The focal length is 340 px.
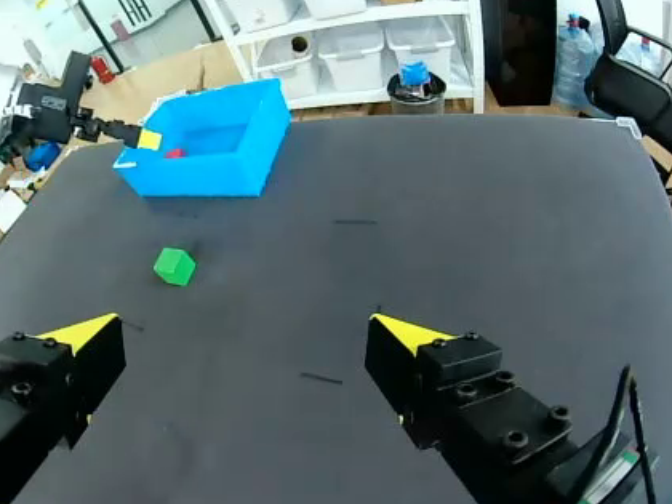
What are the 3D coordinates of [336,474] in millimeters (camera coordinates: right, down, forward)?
(11, 171, 220)

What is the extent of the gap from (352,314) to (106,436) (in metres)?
0.279

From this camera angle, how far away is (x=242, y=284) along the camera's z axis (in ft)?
1.101

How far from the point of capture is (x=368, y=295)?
30.3 centimetres

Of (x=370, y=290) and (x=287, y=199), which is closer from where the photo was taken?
(x=370, y=290)

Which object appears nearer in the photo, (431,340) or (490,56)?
(431,340)

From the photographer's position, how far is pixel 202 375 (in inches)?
11.20

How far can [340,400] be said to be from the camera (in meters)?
0.254

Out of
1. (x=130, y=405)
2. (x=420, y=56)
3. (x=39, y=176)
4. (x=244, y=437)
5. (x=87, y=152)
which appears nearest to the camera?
(x=244, y=437)

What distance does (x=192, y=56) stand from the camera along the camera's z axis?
9.050ft

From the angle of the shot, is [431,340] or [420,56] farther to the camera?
[420,56]

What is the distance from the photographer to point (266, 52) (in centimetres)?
154.2

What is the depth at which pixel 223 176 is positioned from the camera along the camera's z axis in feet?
1.234

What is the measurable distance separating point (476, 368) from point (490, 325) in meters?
0.209

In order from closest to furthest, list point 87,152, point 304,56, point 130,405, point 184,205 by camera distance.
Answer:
point 130,405 → point 184,205 → point 87,152 → point 304,56

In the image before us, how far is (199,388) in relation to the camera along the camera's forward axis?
10.90 inches

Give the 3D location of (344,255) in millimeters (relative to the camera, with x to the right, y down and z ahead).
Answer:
(9, 3, 330)

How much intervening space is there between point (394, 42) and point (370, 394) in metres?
1.525

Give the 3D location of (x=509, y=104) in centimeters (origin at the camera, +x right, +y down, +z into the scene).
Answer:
(93.7, -69.1, 146.3)

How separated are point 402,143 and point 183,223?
29.8 centimetres

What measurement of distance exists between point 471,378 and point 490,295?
0.221 metres

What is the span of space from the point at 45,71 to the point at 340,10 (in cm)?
453.7

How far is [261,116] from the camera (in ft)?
1.253
